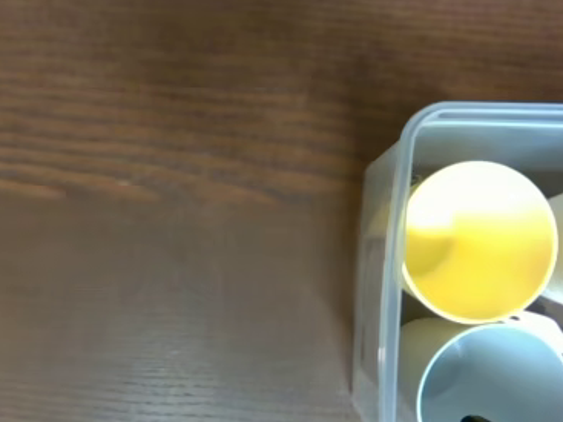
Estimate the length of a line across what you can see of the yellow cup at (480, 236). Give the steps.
Real span ≈ 7.6 cm
Endpoints: (480, 161), (480, 323)
Span in pixels = 323 - 161 = 162 px
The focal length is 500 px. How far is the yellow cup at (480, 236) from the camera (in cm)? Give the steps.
Distance from the camera = focal length · real span / span in pixels = 500 · 7.6 / 162 = 23.5 cm
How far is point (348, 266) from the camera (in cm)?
32.2
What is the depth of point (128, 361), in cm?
32.4
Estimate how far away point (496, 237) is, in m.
0.249
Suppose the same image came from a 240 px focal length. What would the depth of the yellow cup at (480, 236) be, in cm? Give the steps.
Distance from the camera = focal length · real span / span in pixels = 240 · 7.6 / 162 = 11.3 cm
